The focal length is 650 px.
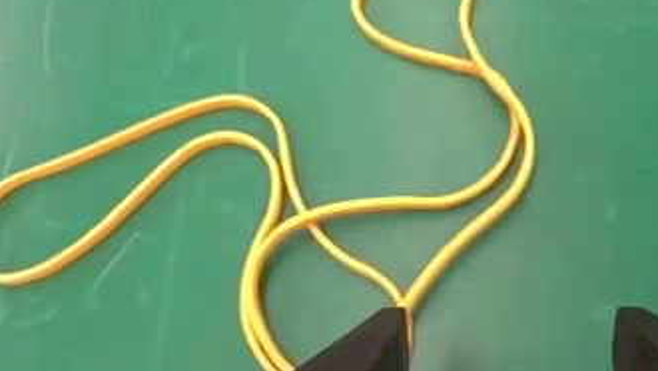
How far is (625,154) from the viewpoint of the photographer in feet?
0.45

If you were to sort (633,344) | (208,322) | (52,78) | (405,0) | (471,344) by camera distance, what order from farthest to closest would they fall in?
(52,78) → (405,0) → (208,322) → (471,344) → (633,344)

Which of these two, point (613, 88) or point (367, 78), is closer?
point (613, 88)

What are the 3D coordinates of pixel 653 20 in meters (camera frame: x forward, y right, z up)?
(0.152, 0.081, 0.042)

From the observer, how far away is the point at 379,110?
163 mm

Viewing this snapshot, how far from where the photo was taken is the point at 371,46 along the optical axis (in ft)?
0.57

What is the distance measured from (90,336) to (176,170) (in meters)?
0.04

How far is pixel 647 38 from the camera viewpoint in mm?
150

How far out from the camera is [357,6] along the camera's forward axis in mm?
179

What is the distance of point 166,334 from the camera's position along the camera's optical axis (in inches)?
5.92

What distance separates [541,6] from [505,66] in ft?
0.07

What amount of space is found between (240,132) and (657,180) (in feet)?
0.34

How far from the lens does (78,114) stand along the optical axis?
191mm

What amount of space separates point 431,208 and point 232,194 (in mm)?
50

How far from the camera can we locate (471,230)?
13.9cm

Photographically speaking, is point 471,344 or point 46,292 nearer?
point 471,344

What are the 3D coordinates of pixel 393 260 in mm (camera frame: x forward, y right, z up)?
(142, 15, -17)

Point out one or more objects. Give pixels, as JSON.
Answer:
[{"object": "long yellow band", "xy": [276, 184]}]
